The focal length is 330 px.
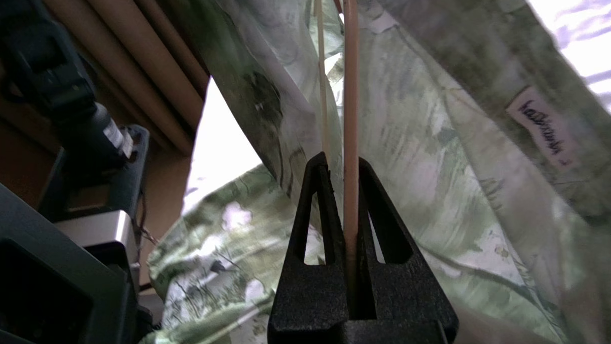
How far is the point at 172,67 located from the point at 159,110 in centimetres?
19.7

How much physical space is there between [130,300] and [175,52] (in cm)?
112.7

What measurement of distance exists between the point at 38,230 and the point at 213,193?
198mm

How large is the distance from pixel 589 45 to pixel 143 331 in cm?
73.8

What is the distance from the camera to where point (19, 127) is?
57.10 inches

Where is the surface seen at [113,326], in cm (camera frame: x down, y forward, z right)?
(18.6, 39.2, -23.3)

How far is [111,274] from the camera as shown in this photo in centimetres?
41.2

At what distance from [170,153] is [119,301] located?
4.260 feet

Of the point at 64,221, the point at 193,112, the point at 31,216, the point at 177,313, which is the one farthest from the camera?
the point at 193,112

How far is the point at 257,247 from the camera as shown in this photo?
1.237 feet

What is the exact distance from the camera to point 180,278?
42.2 centimetres

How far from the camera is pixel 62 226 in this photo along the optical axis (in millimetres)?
470

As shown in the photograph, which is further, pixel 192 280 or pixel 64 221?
pixel 64 221

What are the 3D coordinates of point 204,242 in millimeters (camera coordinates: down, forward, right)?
(91, 422, -131)

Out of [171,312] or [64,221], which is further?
[64,221]

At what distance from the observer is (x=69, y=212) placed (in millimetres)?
502

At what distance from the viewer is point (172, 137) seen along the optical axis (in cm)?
150.7

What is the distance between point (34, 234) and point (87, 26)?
1.080 metres

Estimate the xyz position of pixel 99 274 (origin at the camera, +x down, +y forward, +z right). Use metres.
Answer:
(0.122, 0.385, -0.244)

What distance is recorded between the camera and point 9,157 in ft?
4.769

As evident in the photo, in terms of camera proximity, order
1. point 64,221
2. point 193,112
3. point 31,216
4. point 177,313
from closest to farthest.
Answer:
1. point 31,216
2. point 177,313
3. point 64,221
4. point 193,112

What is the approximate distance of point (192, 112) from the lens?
4.811ft
